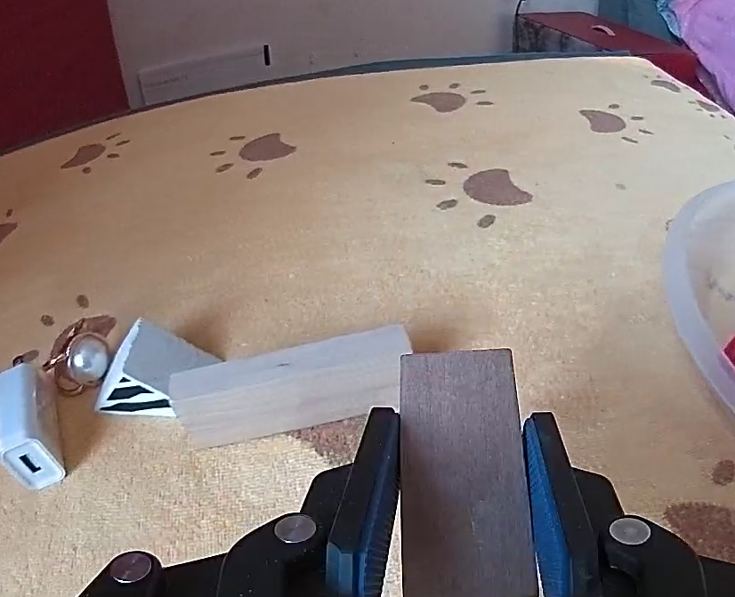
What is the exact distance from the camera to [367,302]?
25.4 centimetres

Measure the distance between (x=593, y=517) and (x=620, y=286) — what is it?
0.190m

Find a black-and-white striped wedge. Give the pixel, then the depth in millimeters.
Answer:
[141,375], 201 millimeters

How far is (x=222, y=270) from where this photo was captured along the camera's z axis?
28.0 cm

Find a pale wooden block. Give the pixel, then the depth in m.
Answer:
[293, 396], 0.193 m

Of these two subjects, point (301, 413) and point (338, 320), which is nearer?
point (301, 413)

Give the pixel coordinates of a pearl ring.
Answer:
(81, 360)

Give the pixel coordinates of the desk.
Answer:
[325, 213]

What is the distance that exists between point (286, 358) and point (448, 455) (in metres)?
0.093

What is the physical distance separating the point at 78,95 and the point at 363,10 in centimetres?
85.9

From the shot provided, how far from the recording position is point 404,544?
10.8 cm

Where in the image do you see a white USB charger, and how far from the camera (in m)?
[28, 427], 0.179 m

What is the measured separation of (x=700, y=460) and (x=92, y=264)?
324 mm

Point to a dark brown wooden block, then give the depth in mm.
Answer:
[466, 476], 112 mm

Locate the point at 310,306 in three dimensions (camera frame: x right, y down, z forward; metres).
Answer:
(-0.027, 0.004, 0.255)

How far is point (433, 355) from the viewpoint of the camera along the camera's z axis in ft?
0.421

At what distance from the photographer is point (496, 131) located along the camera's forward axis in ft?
1.219

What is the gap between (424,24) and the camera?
1.518m

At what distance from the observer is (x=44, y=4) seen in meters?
0.829

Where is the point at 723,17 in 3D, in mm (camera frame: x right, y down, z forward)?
(912, -755, 1085)

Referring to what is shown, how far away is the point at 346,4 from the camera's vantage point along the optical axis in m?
1.452

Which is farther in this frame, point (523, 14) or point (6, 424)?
point (523, 14)

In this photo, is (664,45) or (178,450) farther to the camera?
(664,45)
